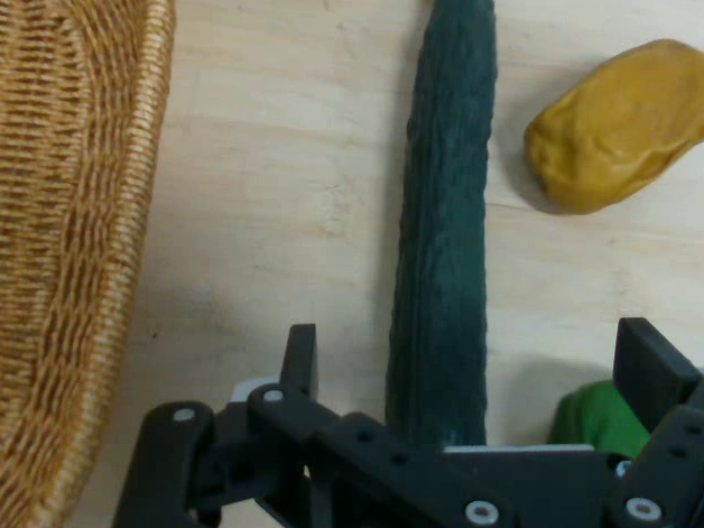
Input: What's farther from the viewpoint: the woven wicker basket located at [63, 253] or the glossy green pepper located at [595, 419]?
Output: It would be the woven wicker basket.
Input: the depth at the long cucumber located at [444, 253]?
Output: 10.6 in, roughly.
Input: What's nearer the camera in this picture, the point at [156, 491] or the point at [610, 198]?
Output: I'd say the point at [156, 491].
Input: i need the depth for the point at [188, 28]
Output: It's roughly 12.5 in from the lens.
Input: Which of these is closer to the viewer: the point at [621, 100] or the point at [122, 166]?
Output: Looks like the point at [122, 166].
Input: The woven wicker basket located at [63, 253] is how far from the glossy green pepper located at [595, 419]?
Output: I'd say 8.4 in.
Input: How far off is the point at [386, 418] from whoever took this picture?
Output: Estimated at 10.7 in.
